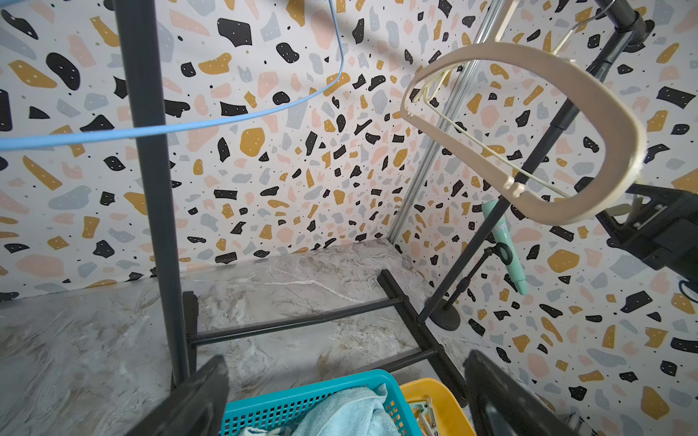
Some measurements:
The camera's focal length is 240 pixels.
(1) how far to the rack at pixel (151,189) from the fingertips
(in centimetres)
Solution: Roughly 22.2 centimetres
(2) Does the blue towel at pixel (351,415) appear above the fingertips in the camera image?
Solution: Nope
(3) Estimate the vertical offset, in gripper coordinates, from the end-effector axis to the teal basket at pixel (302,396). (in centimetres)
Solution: Down: 31.6 centimetres
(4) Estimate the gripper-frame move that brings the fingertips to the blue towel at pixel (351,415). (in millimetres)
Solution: Right: 11 millimetres, down: 336 millimetres and forward: 156 millimetres
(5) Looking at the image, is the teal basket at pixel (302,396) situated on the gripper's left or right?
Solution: Left
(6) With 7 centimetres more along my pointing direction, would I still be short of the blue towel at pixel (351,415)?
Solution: Yep
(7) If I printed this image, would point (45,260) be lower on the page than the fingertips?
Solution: Nope
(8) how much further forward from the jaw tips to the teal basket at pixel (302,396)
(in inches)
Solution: Roughly 6.8 inches
